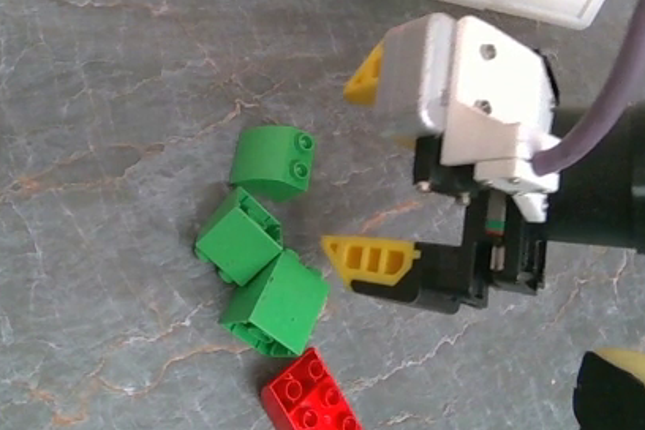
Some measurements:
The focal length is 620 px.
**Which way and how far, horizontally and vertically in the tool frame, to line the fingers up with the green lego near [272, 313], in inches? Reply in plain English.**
To line the gripper up with the green lego near [272, 313] in its own frame, it should move 0.1in to the right and 4.7in down.

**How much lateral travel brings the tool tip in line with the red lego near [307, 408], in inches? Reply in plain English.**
To line the gripper up with the red lego near [307, 408], it needs to move 0.8in to the right.

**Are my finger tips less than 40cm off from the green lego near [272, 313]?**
yes

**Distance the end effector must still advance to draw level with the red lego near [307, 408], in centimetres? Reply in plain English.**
Ignoring sideways offset, the red lego near [307, 408] is ahead of the fingertips along the tool axis by 14.1cm.

